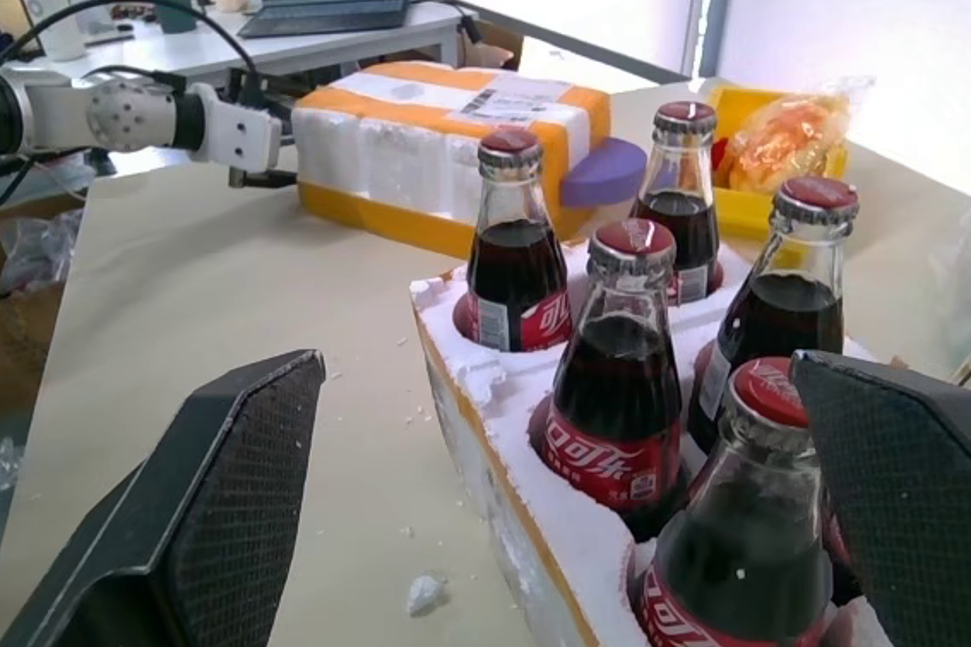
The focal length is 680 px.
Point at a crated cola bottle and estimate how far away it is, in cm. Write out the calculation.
Location: (512, 310)
Edges: (495, 130), (516, 351)
Span in the image = sqrt((516 - 495)^2 + (351 - 130)^2) = 222 px
True span: about 10.0 cm
Depth = focal length * true span / span in the image = 680 * 10.0 / 222 = 30.6 cm
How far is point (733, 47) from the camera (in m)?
1.03
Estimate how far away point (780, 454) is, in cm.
15.5
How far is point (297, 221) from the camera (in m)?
0.64
